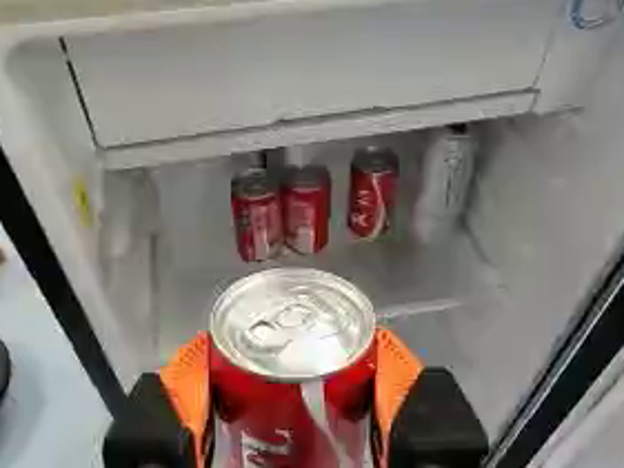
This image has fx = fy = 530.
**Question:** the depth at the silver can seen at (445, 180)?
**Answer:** It's roughly 61.5 centimeters from the lens.

